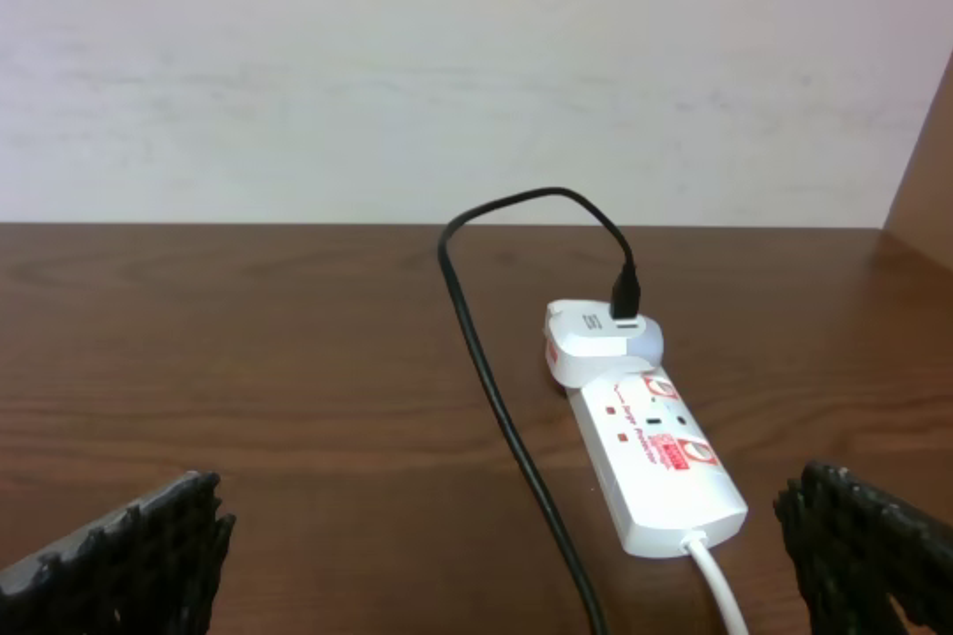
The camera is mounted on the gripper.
(1) Estimate how much forward motion is left before the fingertips come level with the white adapter located at 600,332.
Solution: 9.6 inches
(2) In which direction and by how much should the end effector translate sideways to align with the white adapter located at 600,332?
Solution: 2.6 inches right
